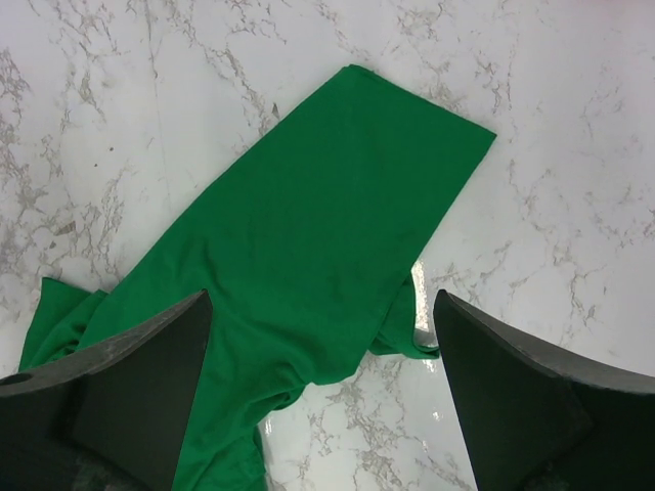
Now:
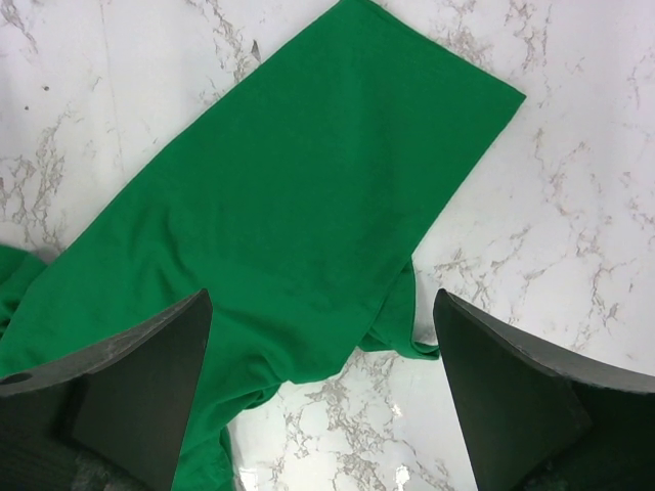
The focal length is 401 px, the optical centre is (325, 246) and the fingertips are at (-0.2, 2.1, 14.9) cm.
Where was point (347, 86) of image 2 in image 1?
[349, 134]
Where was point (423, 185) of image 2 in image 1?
[416, 211]
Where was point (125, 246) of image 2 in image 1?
[173, 271]
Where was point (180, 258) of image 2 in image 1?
[218, 279]
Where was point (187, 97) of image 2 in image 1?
[222, 150]
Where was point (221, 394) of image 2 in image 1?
[254, 395]
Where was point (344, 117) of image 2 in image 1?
[348, 159]
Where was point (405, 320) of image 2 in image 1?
[408, 325]
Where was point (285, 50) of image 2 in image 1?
[299, 109]
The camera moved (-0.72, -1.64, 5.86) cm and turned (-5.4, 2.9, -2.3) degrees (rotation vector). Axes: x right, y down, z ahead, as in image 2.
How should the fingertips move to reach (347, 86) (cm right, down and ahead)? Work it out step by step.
Match in image 1: (349, 134)
Lens distortion: small, but there's too little parallax to triangulate reliably
Depth ≈ 28.9 cm
Right of the camera = (x − centre x) × depth ÷ focal length = (347 − 325) × 28.9 ÷ 401 = 1.6 cm
Down from the camera = (y − centre y) × depth ÷ focal length = (86 − 246) × 28.9 ÷ 401 = -11.5 cm
From the fingertips = (right, down, depth) − fingertips = (1.6, -11.5, 28.9) − (-0.2, 2.1, 14.9) = (1.8, -13.6, 14.0) cm
Would closing now pinch that exact spot? no
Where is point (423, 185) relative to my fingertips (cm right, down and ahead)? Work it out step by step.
Match in image 1: (416, 211)
Lens distortion: small
With the camera's turn undone = (416, 211) rotated by (5.4, -2.9, 2.3) degrees = (398, 176)
Disparity in x = 398 − 423 = -25 px
Pixels from centre = 398 − 325 = 73 px
Depth = (focal length × move right − pixels from centre × move ahead) ÷ disparity = (401 × (-0.72) − 73 × 5.86) ÷ (-25) = (-288.72 − 427.78) ÷ (-25) = -716.5 ÷ (-25) = 28.7 cm
Right of the camera = (x − centre x) × depth ÷ focal length = (423 − 325) × 28.7 ÷ 401 = 7.0 cm
Down from the camera = (y − centre y) × depth ÷ focal length = (185 − 246) × 28.7 ÷ 401 = -4.4 cm
From the fingertips = (right, down, depth) − fingertips = (7.0, -4.4, 28.7) − (-0.2, 2.1, 14.9) = (7.2, -6.5, 13.8) cm
Would closing now pinch that exact spot? no
